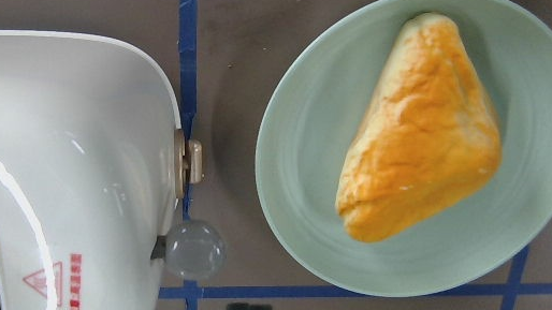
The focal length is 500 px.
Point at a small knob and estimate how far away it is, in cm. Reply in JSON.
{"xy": [194, 247], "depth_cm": 18.3}
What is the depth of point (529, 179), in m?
0.320
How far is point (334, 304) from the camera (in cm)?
37.1
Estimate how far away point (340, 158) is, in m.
0.322
